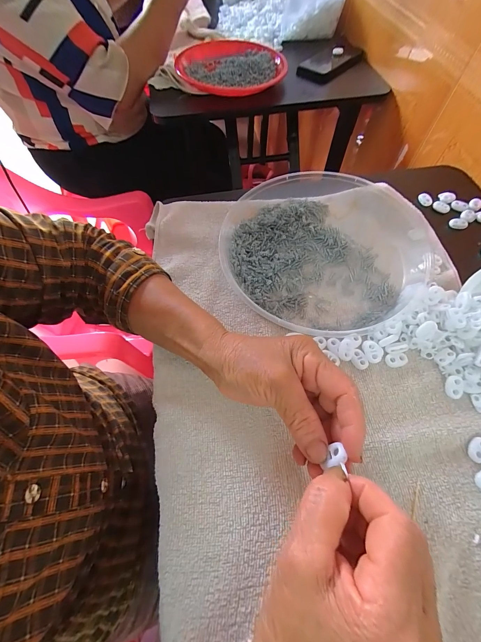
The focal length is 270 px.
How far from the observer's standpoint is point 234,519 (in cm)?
22.0

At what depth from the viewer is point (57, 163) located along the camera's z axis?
764 millimetres

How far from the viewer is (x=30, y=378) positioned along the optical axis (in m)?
0.227

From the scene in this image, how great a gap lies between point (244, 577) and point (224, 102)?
0.724m

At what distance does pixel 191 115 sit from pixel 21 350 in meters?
0.551

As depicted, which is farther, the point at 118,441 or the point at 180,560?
the point at 118,441

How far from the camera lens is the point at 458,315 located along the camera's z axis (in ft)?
0.895

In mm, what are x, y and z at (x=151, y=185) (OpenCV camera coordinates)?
(-265, -402, 797)

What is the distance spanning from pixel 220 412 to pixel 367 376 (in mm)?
152

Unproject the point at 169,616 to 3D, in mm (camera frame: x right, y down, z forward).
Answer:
(-51, 212, 194)

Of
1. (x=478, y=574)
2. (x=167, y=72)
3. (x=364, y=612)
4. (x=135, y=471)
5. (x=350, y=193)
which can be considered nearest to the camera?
(x=364, y=612)

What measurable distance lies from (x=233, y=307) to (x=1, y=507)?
0.802ft

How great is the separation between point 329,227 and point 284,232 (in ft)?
0.205

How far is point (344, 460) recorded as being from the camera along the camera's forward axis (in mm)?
171

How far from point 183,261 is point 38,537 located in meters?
0.287

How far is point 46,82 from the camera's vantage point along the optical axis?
0.589 metres

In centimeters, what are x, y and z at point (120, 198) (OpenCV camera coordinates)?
(-38.9, -39.7, 87.4)

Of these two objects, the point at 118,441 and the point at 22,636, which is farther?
the point at 118,441

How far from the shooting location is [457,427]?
0.802ft

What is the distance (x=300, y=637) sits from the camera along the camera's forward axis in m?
0.119

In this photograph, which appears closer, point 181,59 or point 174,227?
point 174,227

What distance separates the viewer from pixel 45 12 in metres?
0.508

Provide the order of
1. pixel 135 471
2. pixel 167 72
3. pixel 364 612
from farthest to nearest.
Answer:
pixel 167 72 → pixel 135 471 → pixel 364 612
